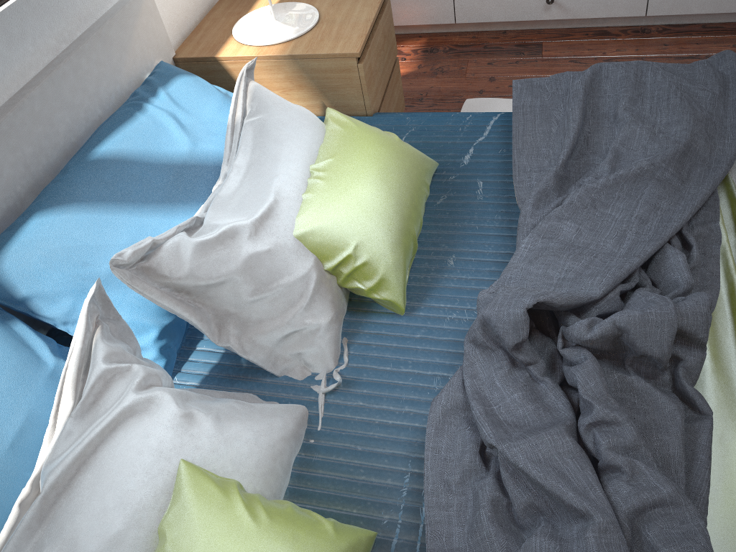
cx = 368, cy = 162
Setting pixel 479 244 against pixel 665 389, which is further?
pixel 479 244

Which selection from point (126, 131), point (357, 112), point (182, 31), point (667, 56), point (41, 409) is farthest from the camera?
point (667, 56)

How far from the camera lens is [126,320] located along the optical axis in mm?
1239

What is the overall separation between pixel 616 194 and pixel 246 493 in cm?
89

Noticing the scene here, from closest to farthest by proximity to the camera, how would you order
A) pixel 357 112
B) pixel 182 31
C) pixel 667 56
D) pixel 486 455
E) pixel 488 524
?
pixel 488 524, pixel 486 455, pixel 357 112, pixel 182 31, pixel 667 56

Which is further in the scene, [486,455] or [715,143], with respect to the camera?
[715,143]

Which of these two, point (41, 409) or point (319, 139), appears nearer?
point (41, 409)

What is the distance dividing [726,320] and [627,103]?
581 millimetres

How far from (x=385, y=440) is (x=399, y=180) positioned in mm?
545

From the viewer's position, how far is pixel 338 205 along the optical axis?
1.31 meters

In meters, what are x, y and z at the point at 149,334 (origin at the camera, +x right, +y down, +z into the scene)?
(-0.44, 0.34, 1.26)

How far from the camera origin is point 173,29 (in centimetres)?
199

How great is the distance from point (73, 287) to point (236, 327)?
0.32 metres

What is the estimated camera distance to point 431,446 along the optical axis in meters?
1.00

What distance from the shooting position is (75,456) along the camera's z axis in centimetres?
91

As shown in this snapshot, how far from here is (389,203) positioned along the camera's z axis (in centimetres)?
135

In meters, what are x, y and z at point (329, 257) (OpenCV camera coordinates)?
(-0.08, 0.19, 1.27)

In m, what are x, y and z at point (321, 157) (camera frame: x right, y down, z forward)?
(-0.11, -0.01, 1.43)

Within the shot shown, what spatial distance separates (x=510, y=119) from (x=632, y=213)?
23.4 inches

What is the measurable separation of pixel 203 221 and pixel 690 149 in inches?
41.6

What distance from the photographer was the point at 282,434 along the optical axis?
109 cm

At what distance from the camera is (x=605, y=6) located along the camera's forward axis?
2.58 m

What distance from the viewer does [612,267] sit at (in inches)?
44.0
